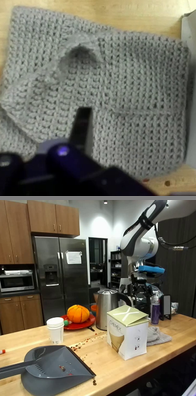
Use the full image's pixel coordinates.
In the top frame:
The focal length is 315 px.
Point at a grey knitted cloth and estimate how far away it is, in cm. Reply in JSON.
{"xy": [104, 80], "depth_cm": 30.7}
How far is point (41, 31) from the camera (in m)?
0.308
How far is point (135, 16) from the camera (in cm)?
34.0
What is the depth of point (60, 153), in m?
0.110
